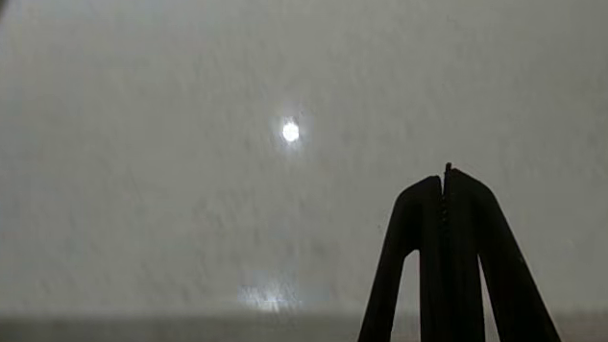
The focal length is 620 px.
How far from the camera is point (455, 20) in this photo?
39.1 cm

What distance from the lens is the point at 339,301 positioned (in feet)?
0.962

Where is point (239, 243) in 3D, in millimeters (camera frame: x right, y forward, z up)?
(-31, 319, -37)

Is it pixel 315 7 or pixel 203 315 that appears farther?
pixel 315 7

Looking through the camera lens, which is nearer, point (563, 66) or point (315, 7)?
point (563, 66)

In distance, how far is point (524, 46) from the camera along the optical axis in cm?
37.3

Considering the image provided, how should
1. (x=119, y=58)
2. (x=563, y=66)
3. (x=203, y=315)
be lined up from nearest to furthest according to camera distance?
(x=203, y=315) → (x=563, y=66) → (x=119, y=58)

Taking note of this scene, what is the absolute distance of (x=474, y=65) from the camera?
0.368 m

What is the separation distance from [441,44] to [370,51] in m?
0.044

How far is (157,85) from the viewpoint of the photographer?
0.389 meters

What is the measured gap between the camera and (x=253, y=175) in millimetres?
342

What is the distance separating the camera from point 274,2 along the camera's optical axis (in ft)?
1.380

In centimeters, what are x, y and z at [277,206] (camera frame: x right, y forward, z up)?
(-1.3, 32.8, -1.8)

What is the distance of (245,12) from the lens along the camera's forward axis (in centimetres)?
41.7

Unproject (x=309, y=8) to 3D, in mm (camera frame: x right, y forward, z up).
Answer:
(5, 413, 105)

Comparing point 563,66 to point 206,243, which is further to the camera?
point 563,66

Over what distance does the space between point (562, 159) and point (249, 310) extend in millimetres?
184

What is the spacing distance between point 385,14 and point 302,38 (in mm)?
56

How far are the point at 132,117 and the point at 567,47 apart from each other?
10.37 inches

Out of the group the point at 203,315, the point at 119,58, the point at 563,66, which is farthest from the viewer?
the point at 119,58

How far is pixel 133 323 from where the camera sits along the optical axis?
0.989 ft
